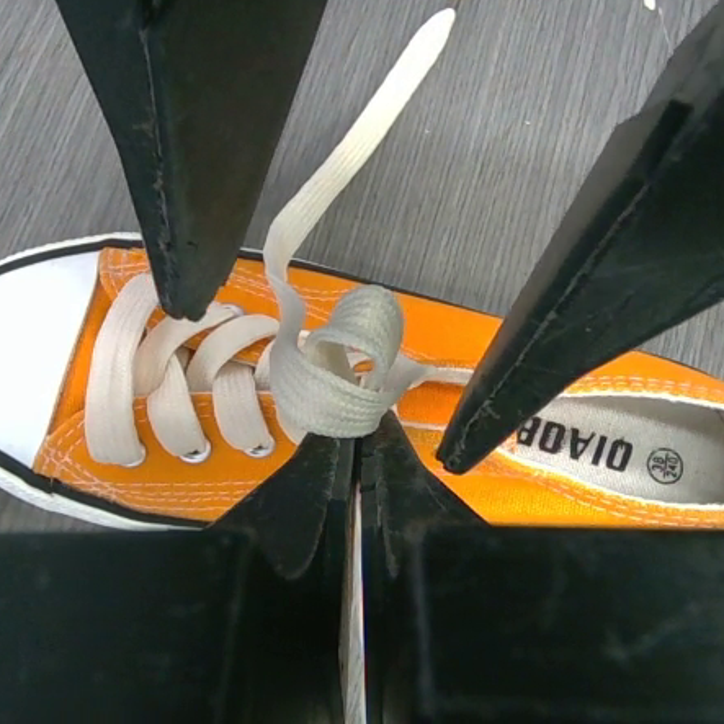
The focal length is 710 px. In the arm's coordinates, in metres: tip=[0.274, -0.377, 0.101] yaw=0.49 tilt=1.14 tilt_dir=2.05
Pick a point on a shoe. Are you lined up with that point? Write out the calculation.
Shoe: at (125, 412)
Where the gripper would land if it went straight down: (352, 420)
Error right in the picture ≈ -0.055 m
Error up in the picture ≈ 0.005 m
Picture right, in the arm's axes = (cos(yaw), sin(yaw)) = (cos(0.49), sin(0.49)) = (0.882, 0.471)
Picture up, in the arm's axes = (-sin(yaw), cos(yaw)) = (-0.471, 0.882)
Move = error right × picture right + error up × picture up = -0.055 × (0.882, 0.471) + 0.005 × (-0.471, 0.882) = (-0.051, -0.021) m
New position = tip + move = (0.274, -0.377) + (-0.051, -0.021) = (0.223, -0.398) m
Length of the move = √((-0.051)² + (-0.021)²) = 0.055 m
Lined up (within 0.02 m)? 0.055 ≥ 0.02, so no
